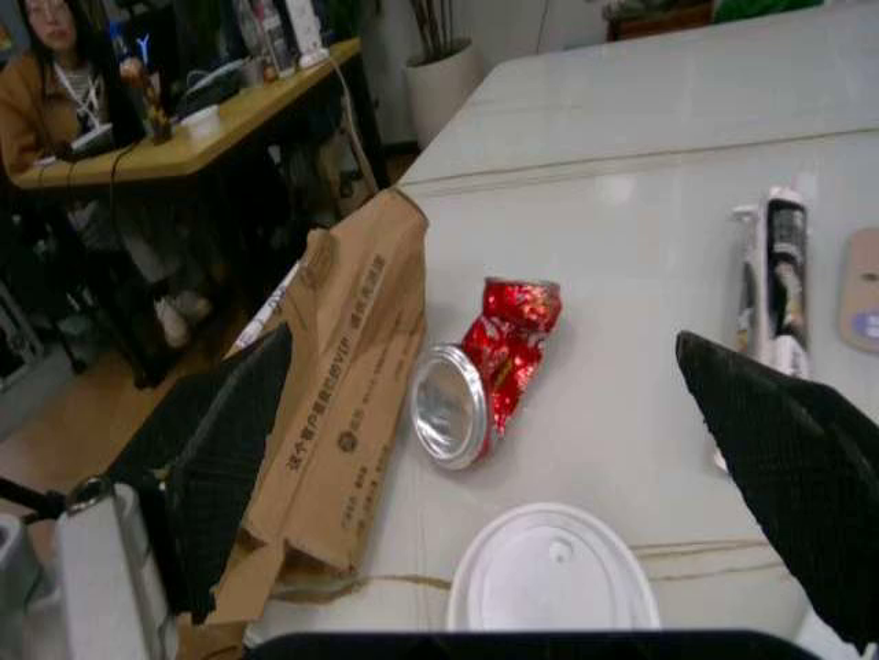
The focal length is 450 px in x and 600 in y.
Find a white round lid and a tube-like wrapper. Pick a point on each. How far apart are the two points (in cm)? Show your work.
White round lid: at (550, 585), depth ≈ 19.2 cm
Tube-like wrapper: at (776, 294), depth ≈ 25.6 cm
Gap across the image ≈ 17.8 cm
Depth gap = 25.6 - 19.2 = 6.4 cm
Straight-line distance = √(gap across the image² + depth gap²) = √(17.8² + 6.4²) = 18.9 cm
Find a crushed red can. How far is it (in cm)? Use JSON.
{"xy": [480, 378], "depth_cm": 24.6}
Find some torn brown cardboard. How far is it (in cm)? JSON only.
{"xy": [337, 399], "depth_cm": 29.8}
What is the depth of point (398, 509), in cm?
26.3
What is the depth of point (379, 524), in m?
0.258
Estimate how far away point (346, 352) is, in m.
0.319
